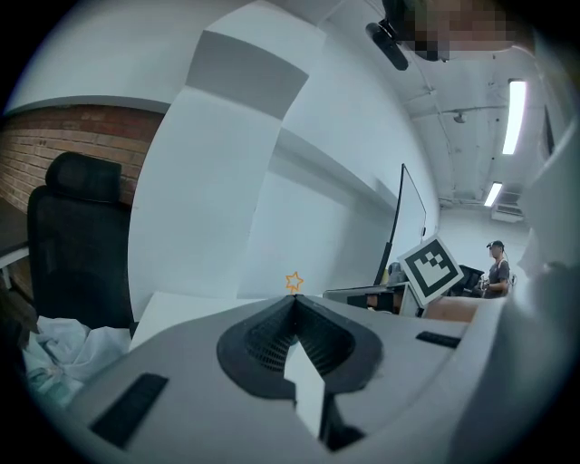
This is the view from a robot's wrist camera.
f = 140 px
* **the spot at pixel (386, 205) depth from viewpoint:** 105 centimetres
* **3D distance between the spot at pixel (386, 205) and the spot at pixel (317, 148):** 87 centimetres
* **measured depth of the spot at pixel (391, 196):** 101 centimetres
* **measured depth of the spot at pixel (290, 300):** 10 centimetres
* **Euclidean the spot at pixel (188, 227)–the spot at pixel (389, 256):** 104 centimetres
